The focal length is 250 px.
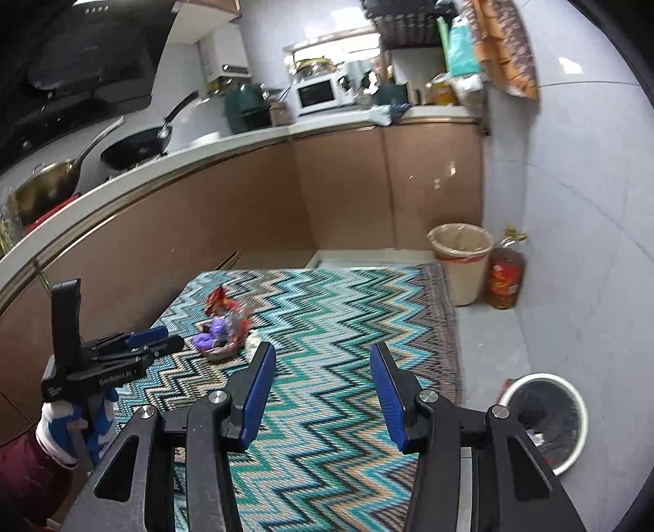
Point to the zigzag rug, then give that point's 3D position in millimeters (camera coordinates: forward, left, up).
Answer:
(348, 327), at (377, -38, -65)

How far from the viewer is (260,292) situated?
19.69 inches

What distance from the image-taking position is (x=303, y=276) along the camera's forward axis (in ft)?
1.68

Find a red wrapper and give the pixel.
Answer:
(221, 304)

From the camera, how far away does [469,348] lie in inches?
31.50

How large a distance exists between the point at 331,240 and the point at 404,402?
1356 mm

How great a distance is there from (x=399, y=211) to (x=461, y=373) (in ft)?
3.37

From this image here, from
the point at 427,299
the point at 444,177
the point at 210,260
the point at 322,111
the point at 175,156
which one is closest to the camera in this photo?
the point at 427,299

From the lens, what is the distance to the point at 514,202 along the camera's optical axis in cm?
76.2

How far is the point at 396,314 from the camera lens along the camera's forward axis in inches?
14.80

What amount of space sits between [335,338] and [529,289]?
2.852 ft

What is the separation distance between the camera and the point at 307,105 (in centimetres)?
141.5

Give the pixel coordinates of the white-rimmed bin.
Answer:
(544, 422)

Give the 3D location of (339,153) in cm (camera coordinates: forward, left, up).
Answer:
(108.0, -7.5, 62.1)

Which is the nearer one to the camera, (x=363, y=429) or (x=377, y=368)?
(x=377, y=368)

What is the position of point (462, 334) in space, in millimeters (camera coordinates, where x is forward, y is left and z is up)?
(861, -544, -194)

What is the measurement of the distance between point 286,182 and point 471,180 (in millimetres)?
865

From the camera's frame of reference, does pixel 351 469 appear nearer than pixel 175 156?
Yes

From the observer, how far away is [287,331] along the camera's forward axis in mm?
396

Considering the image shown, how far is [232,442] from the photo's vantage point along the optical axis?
6.2cm
